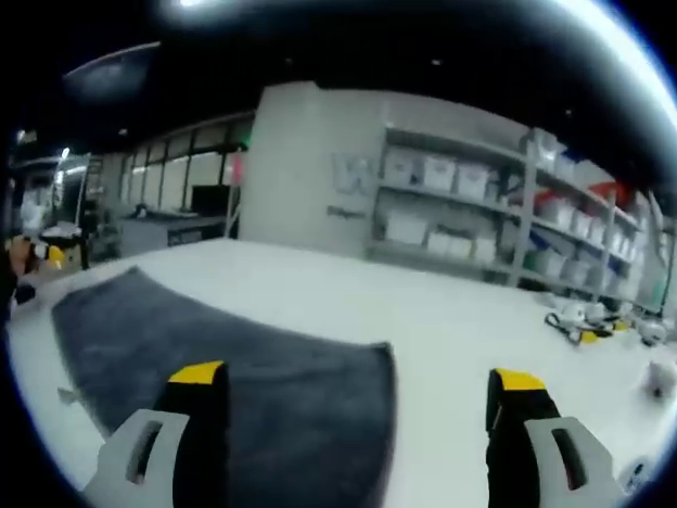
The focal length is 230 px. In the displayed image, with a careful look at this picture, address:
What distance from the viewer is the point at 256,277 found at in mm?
606

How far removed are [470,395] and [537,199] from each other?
116.70 inches

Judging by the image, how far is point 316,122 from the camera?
252.8 centimetres

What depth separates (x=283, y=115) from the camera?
8.348 feet

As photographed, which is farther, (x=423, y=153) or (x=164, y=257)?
(x=423, y=153)

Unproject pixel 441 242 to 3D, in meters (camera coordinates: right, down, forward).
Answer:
(1.022, -0.122, 2.133)

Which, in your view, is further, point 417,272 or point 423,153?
point 423,153

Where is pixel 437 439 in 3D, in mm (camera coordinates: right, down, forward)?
(99, 190, 162)

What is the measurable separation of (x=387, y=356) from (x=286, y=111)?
10.151 feet

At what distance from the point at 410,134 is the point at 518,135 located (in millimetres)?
1655

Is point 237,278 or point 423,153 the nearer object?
point 237,278

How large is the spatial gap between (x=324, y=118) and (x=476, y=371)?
9.630 ft

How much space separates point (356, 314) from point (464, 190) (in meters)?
1.81

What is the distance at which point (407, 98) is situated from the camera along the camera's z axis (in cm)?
225.5

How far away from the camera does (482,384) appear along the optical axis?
9.57 inches

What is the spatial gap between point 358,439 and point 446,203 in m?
2.62

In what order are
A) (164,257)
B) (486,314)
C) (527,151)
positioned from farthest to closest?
1. (527,151)
2. (164,257)
3. (486,314)

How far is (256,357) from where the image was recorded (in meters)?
0.28

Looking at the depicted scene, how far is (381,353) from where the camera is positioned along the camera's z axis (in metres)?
0.32

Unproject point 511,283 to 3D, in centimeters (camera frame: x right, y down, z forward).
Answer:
(166.2, 26.8, 174.0)

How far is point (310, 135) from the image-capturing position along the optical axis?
8.440 feet

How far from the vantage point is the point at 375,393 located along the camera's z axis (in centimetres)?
23.5

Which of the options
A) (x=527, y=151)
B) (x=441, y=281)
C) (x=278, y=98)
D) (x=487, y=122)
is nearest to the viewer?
(x=441, y=281)
